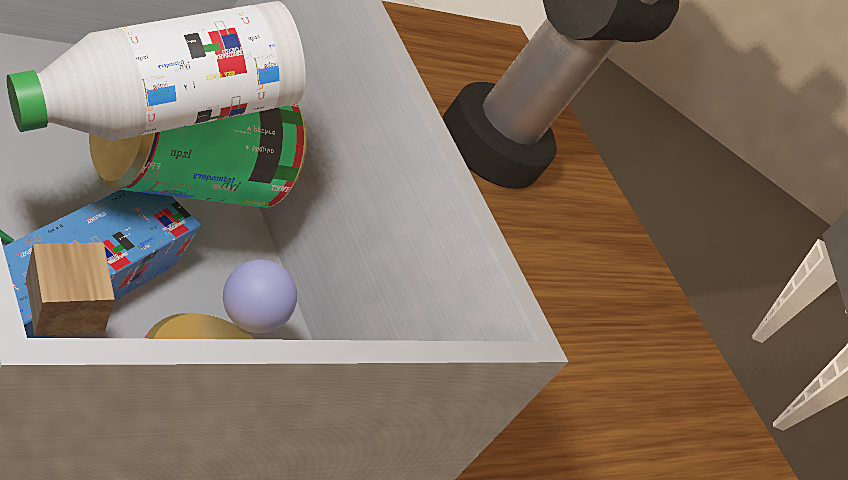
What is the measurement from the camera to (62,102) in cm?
69.3

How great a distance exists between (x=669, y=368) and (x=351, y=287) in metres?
0.331

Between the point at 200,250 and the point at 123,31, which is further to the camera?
the point at 200,250

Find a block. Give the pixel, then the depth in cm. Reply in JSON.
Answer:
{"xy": [69, 288], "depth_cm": 68.8}

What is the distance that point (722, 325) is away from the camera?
2787 millimetres

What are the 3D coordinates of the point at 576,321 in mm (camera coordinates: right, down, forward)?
(115, 62, 1031)

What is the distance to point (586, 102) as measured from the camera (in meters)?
3.116

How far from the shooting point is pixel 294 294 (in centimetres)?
78.3

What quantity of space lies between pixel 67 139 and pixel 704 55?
2.570 metres

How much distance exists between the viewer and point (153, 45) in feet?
2.302

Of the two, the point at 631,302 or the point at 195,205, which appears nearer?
the point at 195,205

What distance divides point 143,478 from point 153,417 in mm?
54

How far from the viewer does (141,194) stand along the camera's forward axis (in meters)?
0.808

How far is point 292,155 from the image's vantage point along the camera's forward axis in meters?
0.813

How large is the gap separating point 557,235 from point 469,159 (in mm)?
94

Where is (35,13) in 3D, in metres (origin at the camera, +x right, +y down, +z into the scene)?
(-0.256, -0.149, 0.897)

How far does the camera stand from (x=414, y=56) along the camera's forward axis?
3.818 feet

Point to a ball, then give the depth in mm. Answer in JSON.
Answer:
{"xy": [260, 296], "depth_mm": 768}

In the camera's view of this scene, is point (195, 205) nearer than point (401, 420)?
No
